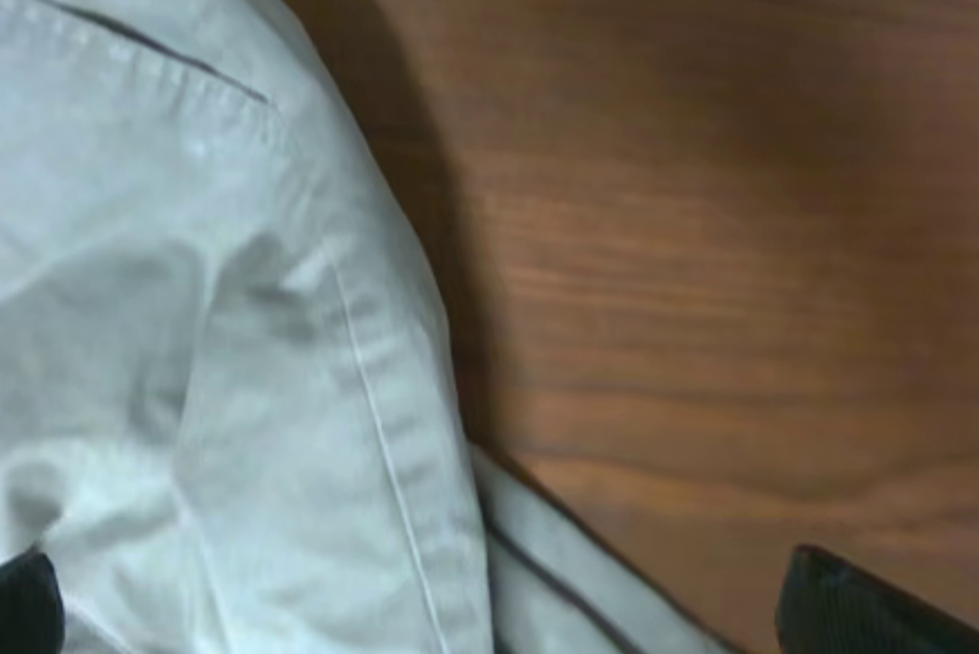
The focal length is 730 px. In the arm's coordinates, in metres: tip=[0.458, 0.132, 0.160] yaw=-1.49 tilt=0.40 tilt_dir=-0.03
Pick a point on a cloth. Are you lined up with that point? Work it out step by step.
Cloth: at (72, 344)
Going straight down, the gripper lands at: (394, 430)
Gap right in the picture: about -0.113 m
Gap up in the picture: about 0.027 m
Picture right, in the arm's axes = (cos(yaw), sin(yaw)) = (cos(-1.49), sin(-1.49)) = (0.081, -0.997)
Picture up, in the arm's axes = (-sin(yaw), cos(yaw)) = (0.997, 0.081)
Move = gap right * picture right + gap up * picture up = -0.113 * (0.081, -0.997) + 0.027 * (0.997, 0.081) = (0.018, 0.115) m
Target = tip + move = (0.458, 0.132) + (0.018, 0.115) = (0.476, 0.247) m
Distance to move = sqrt(0.018^2 + 0.115^2) = 0.116 m
Lined up (within 0.02 m)? 0.116 >= 0.02, so no
